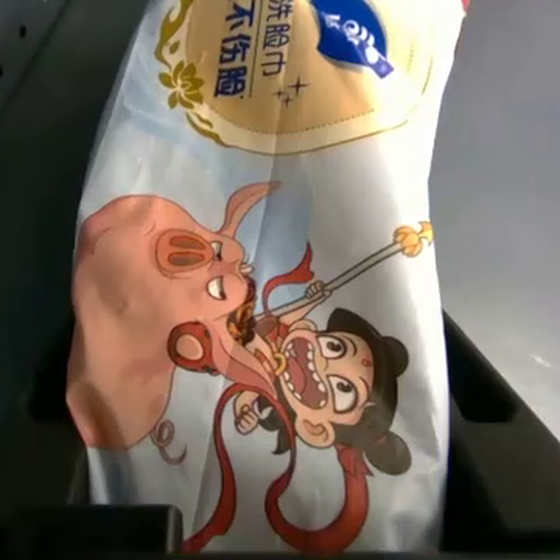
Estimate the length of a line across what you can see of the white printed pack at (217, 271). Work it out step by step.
Physical span ≈ 7.0 cm
Edge pixels: (75, 266), (436, 280)
Span in pixels = √((436 − 75)² + (280 − 266)²) = 361 px
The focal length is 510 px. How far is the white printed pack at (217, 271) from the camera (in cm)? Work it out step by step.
Depth = focal length × physical span / span in pixels = 510 × 7.0 / 361 = 9.9 cm
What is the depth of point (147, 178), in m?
0.110
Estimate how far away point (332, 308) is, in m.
0.098
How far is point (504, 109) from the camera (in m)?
0.209
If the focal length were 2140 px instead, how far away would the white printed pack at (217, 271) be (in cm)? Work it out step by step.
Depth = focal length × physical span / span in pixels = 2140 × 7.0 / 361 = 41.5 cm
